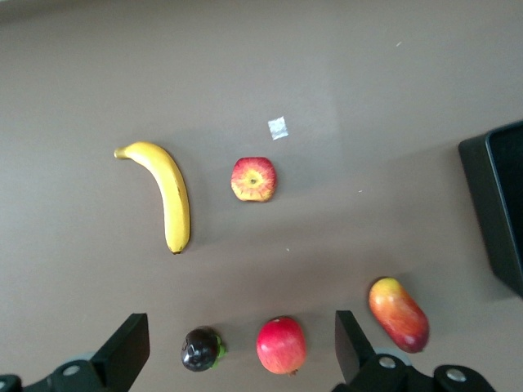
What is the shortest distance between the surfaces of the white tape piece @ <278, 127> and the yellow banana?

15 cm

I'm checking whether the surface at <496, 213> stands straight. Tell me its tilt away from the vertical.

7 degrees

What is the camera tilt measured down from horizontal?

83 degrees

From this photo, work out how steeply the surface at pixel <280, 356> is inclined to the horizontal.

6 degrees

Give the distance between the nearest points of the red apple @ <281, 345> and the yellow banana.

17 cm

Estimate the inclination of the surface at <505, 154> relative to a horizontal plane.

2 degrees

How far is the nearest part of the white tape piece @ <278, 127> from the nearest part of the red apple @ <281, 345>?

28 cm

